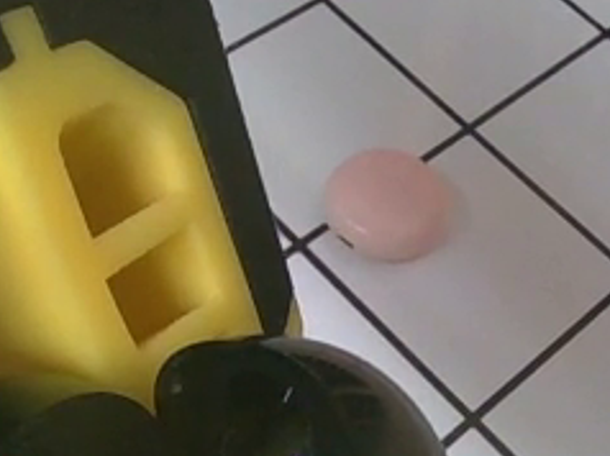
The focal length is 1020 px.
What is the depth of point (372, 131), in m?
0.446
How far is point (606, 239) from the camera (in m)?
0.435
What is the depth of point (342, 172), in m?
0.412
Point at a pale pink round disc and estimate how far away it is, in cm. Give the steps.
Pixel: (388, 193)
Endpoints: (326, 204), (452, 204)
Apparent span = 452 - 326 = 126 px
Real span ≈ 5.2 cm
Distance from the camera = focal length * real span / apparent span = 1020 * 5.2 / 126 = 42.1 cm
